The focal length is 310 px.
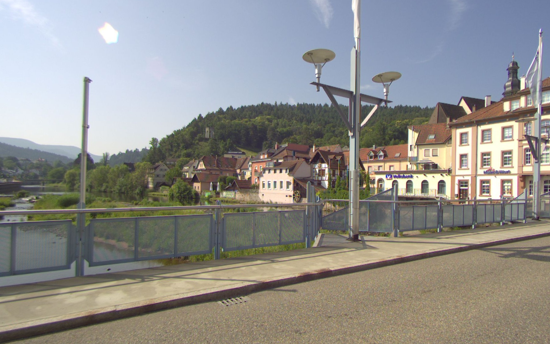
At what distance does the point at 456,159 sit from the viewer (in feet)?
147

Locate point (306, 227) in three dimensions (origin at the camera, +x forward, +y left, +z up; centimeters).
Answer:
(732, -75, -124)

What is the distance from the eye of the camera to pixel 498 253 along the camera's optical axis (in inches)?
268

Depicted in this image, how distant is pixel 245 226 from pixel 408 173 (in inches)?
1935

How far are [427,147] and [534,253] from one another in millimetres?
58839

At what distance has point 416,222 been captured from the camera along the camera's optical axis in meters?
9.71

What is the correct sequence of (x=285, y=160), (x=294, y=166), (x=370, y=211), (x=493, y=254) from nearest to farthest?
(x=493, y=254), (x=370, y=211), (x=294, y=166), (x=285, y=160)

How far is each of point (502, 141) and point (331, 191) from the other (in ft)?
97.6

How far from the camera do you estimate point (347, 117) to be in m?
8.25

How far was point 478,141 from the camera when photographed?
4221 centimetres

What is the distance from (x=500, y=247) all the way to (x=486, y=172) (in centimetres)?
4013

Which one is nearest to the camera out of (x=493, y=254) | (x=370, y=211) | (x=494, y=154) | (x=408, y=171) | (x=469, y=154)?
(x=493, y=254)

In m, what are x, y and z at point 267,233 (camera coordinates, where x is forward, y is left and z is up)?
(6.67, 0.16, -1.27)

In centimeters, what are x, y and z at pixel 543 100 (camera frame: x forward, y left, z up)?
(3576, -3039, 780)

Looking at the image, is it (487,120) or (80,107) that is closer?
(80,107)

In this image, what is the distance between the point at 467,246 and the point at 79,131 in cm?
858

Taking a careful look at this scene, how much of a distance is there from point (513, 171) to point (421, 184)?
12.4 metres

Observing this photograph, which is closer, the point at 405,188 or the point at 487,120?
the point at 487,120

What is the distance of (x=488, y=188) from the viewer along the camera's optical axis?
4079cm

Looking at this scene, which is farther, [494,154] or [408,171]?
[408,171]

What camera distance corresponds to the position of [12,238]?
14.3 feet

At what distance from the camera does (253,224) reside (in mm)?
6516

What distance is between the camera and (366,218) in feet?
29.9
